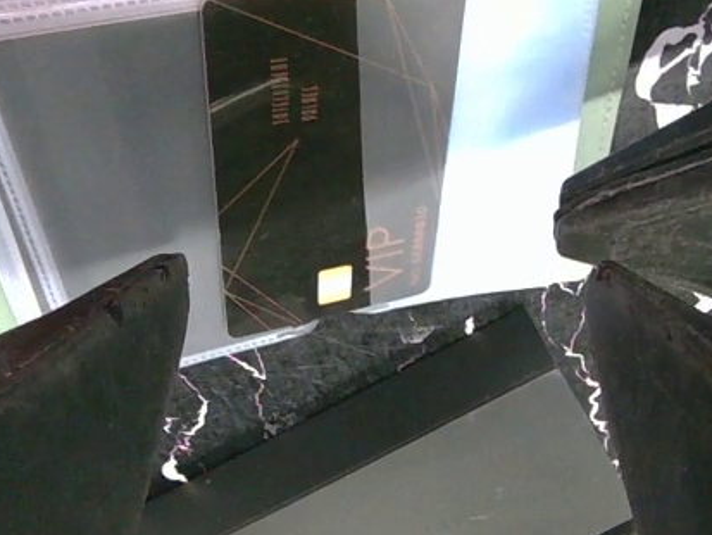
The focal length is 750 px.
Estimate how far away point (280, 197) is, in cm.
17.3
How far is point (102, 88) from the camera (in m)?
0.15
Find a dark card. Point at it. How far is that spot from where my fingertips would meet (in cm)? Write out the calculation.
Where the fingertips would meet: pixel (383, 273), depth ≈ 14.9 cm
Dark card: pixel (330, 57), depth ≈ 15.7 cm
Ahead = object depth - fingertip depth = 15.7 - 14.9 = 0.8 cm
Right of the fingertips ≈ -1.1 cm
Down from the fingertips ≈ -4.4 cm
Total distance = sqrt(ahead^2 + right^2 + down^2) = sqrt(0.8^2 + (-1.1)^2 + (-4.4)^2) = 4.6 cm
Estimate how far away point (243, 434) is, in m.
0.23
